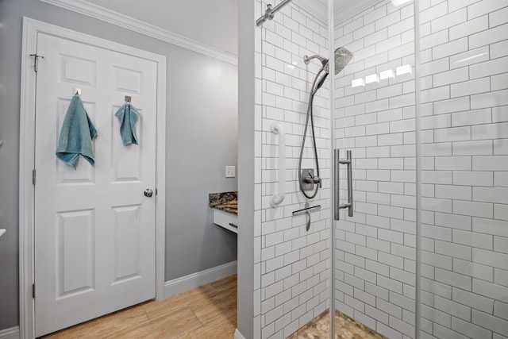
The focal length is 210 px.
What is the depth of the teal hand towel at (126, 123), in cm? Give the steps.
Opposite edges: (125, 102), (137, 144)
True size ~ 35.9 cm
Size in pixels = sqrt((137 - 125)**2 + (144 - 102)**2) = 44 px
Distance from the camera = focal length * true size / size in pixels = 210 * 35.9 / 44 = 171.3 cm
